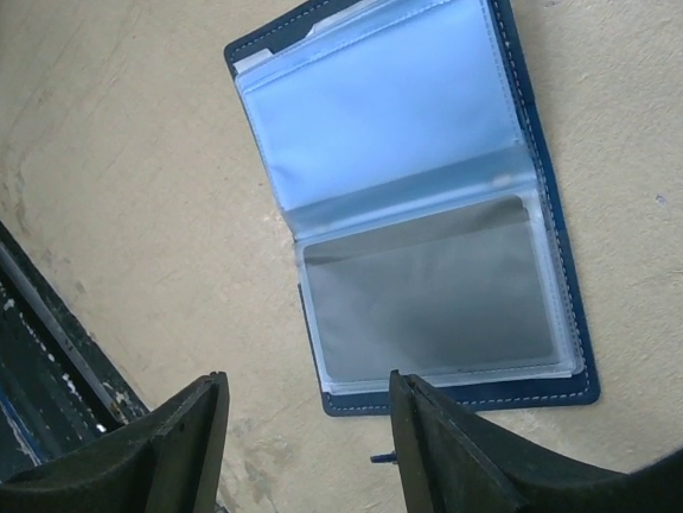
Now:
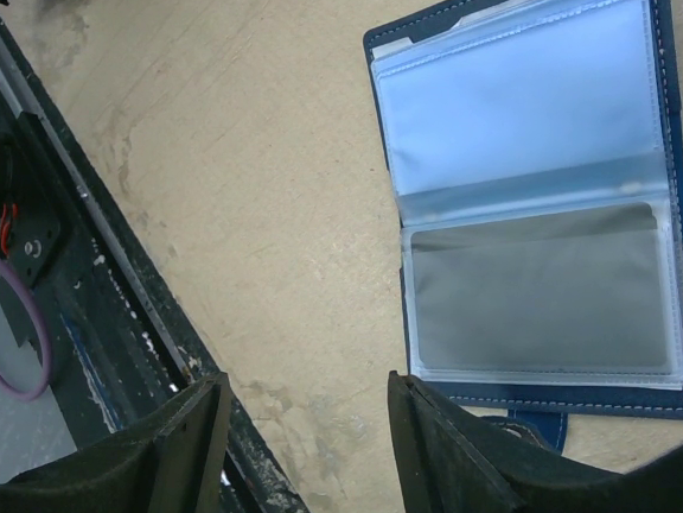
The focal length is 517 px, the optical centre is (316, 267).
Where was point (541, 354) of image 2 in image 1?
[439, 356]
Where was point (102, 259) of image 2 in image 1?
[12, 303]
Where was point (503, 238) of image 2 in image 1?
[389, 244]
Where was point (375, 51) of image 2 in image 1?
[237, 66]
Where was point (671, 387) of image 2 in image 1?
[562, 375]
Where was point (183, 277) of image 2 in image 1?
[94, 313]
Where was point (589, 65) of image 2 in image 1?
[442, 64]
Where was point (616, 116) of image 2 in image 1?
[474, 113]
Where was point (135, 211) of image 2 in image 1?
[38, 250]
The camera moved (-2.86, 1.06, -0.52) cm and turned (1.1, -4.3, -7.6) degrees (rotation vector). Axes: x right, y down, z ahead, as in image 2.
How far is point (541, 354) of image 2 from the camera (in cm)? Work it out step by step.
In image 1: (439, 356)
Lens distortion: small
With the camera's turn undone = (439, 356) rotated by (-1.1, 4.3, 7.6) degrees = (467, 387)
Parallax in x = 467 - 541 = -74 px
Pixels from centre = 467 - 316 = 151 px
Depth = (focal length × move right - pixels from centre × move ahead) / parallax = (517 × (-2.86) - 151 × (-0.52)) / (-74) = (-1478.62 - (-78.52)) / (-74) = -1400.1 / (-74) = 18.9 cm
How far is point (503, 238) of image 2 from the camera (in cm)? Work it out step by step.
In image 1: (389, 244)
Lens distortion: small
With the camera's turn undone = (389, 244) rotated by (-1.1, 4.3, 7.6) degrees = (431, 266)
Parallax in x = 431 - 503 = -72 px
Pixels from centre = 431 - 316 = 115 px
Depth = (focal length × move right - pixels from centre × move ahead) / parallax = (517 × (-2.86) - 115 × (-0.52)) / (-72) = (-1478.62 - (-59.8)) / (-72) = -1418.82 / (-72) = 19.7 cm
